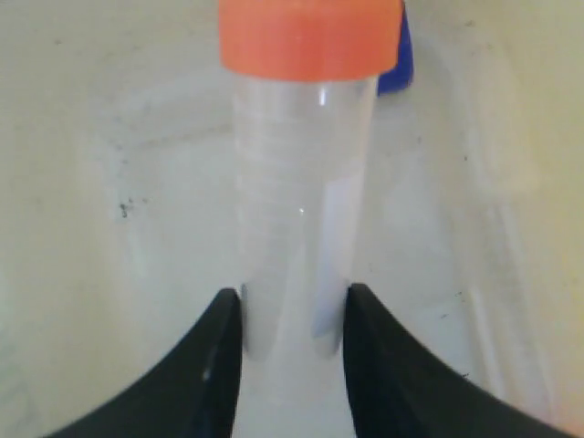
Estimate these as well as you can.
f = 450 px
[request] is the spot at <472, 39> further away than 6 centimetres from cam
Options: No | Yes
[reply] Yes
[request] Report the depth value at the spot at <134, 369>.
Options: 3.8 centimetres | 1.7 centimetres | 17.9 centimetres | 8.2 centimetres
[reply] 17.9 centimetres
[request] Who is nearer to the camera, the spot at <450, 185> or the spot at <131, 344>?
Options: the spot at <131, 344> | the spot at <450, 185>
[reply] the spot at <450, 185>
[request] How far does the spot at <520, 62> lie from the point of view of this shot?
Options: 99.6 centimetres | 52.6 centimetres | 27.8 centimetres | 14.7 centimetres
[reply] 14.7 centimetres
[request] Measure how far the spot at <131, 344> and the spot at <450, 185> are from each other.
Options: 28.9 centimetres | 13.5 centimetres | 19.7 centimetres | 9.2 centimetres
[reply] 13.5 centimetres
